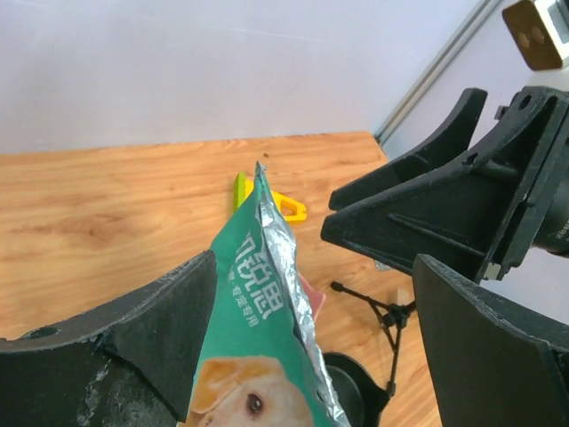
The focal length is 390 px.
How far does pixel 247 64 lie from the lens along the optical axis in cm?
63.2

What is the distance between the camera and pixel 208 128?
0.72m

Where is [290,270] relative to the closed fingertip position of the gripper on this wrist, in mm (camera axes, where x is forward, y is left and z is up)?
(65, 8, -13)

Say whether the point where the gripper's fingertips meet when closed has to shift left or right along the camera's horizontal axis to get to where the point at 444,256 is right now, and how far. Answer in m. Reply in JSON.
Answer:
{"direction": "right", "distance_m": 0.067}

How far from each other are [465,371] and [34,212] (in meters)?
0.59

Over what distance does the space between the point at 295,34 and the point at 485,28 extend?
16.97 inches

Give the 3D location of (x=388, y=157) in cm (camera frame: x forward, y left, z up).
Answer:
(102.6, -28.3, 15.4)

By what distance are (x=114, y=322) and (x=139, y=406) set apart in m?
0.02

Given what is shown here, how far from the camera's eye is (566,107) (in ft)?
0.48

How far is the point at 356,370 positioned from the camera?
54.2cm

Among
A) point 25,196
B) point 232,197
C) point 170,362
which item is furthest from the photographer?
point 232,197

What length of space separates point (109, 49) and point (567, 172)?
53.0 cm

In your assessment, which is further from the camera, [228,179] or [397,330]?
[228,179]

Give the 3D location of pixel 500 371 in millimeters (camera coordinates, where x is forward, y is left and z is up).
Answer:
(76, -45, -33)

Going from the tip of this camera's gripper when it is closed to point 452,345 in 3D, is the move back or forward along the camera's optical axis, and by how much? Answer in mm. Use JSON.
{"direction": "back", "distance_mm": 46}

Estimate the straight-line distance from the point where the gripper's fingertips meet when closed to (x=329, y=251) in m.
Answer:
0.57

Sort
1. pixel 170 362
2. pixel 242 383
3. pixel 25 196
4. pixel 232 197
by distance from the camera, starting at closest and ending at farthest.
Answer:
1. pixel 170 362
2. pixel 242 383
3. pixel 25 196
4. pixel 232 197

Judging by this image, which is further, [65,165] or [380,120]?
[380,120]

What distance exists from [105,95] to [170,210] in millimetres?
188

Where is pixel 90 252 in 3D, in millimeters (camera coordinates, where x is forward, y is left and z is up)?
(545, 263, -53)

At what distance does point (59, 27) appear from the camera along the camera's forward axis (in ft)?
1.53

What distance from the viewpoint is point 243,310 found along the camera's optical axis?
0.839ft

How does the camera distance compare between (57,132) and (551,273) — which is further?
(551,273)

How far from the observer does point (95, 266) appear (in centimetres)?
53.7

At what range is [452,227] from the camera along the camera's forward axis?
0.18 metres

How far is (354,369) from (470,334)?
0.49 m

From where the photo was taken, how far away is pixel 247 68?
25.18 inches
